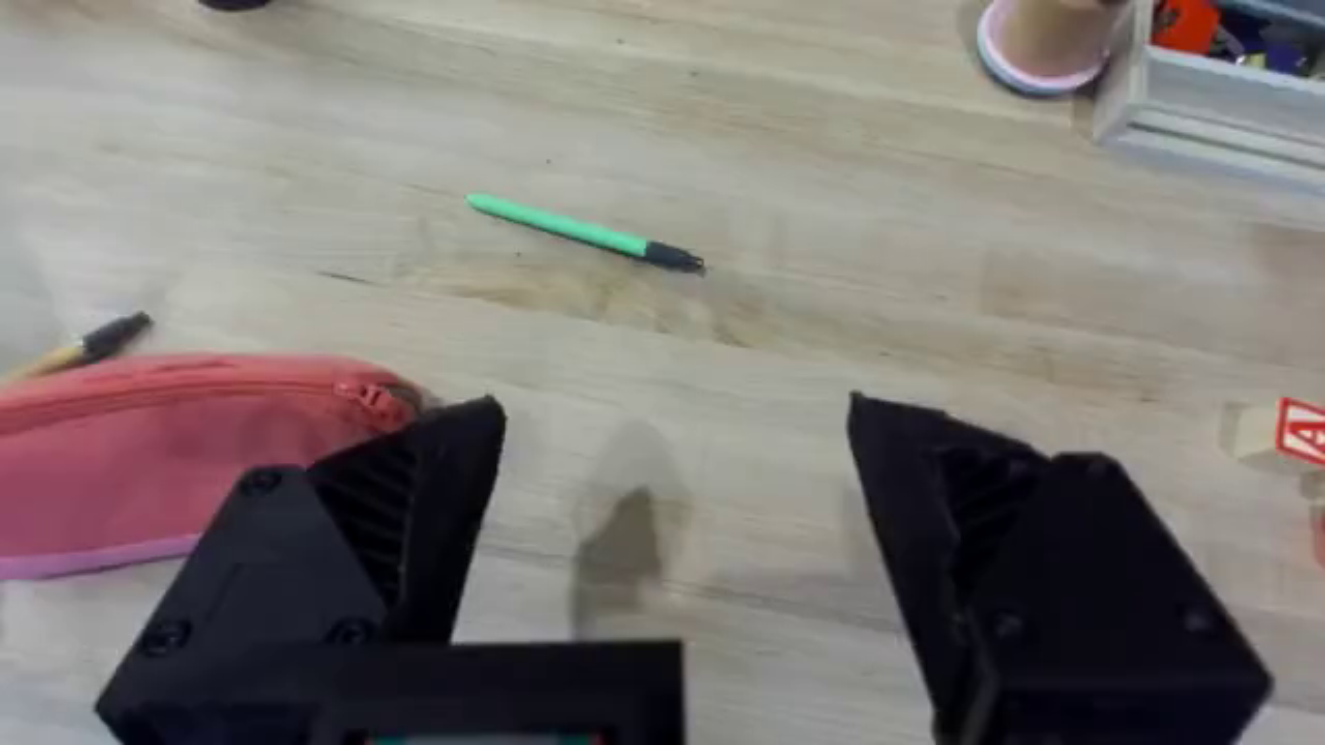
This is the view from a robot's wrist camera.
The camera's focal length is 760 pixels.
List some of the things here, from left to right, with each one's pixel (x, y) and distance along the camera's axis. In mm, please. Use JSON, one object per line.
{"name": "pink zipper pouch", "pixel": [112, 462], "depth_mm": 332}
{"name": "green pen", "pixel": [642, 249], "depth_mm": 429}
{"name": "white wooden box", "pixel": [1154, 102], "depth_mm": 457}
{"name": "wooden letter block", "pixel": [1286, 435], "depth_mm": 385}

